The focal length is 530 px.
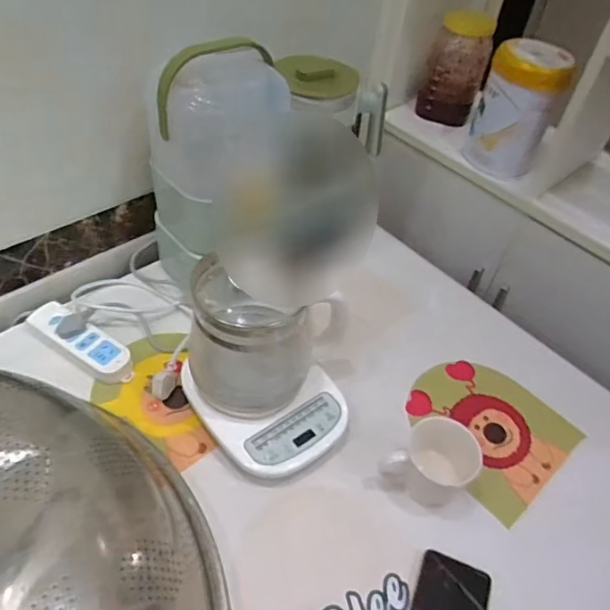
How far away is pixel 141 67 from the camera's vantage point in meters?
0.710

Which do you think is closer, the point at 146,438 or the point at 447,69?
the point at 146,438

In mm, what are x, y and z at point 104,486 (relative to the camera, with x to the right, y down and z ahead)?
(-198, 179, 524)

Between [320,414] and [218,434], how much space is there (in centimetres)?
13.0

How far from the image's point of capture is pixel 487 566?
63.3 centimetres

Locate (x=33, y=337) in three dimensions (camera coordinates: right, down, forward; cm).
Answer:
(-38.7, 4.6, 75.6)

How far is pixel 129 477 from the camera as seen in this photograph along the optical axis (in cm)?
54.3

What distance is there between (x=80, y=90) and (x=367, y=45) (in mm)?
513

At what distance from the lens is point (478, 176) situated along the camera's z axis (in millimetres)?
966

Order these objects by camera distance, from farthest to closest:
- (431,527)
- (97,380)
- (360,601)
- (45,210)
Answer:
(45,210) → (97,380) → (431,527) → (360,601)

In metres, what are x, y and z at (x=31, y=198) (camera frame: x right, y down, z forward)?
(-0.399, -0.156, 0.776)

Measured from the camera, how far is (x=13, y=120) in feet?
2.333

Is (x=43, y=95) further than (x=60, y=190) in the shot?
No

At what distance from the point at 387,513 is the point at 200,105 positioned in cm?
53.5

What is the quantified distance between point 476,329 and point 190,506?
22.60 inches

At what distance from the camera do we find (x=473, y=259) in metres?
1.036

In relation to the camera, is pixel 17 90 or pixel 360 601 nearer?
pixel 360 601

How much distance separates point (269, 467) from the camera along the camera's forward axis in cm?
62.7

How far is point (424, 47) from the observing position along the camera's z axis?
101.7 cm

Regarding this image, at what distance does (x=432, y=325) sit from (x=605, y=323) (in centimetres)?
28.8

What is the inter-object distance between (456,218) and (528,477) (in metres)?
0.513

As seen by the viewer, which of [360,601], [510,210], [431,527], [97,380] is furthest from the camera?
[510,210]

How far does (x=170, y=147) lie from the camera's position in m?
0.676
